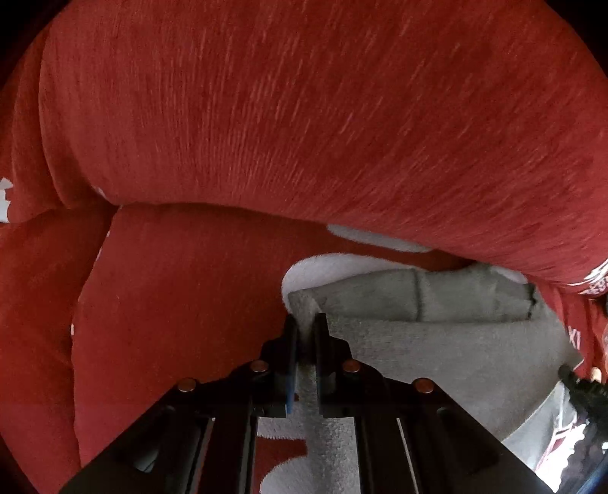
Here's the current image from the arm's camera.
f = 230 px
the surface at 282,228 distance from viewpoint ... 0.161 m
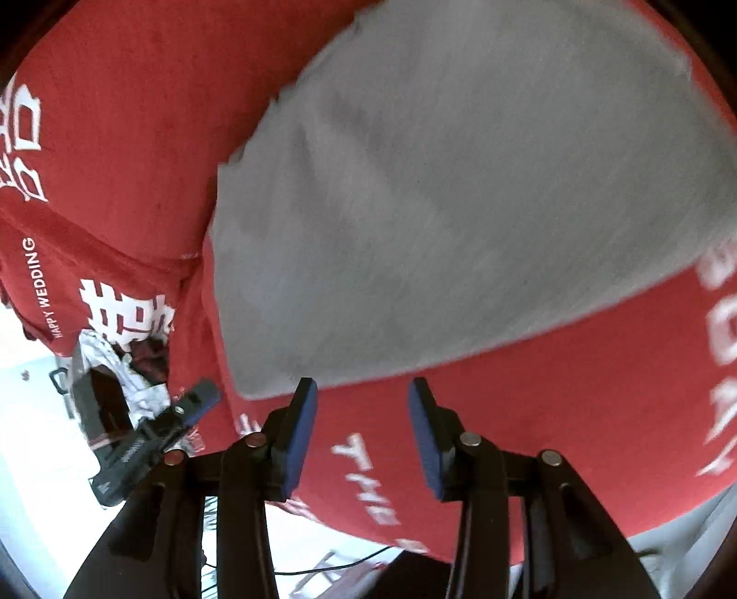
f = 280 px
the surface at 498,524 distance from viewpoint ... 0.043 m
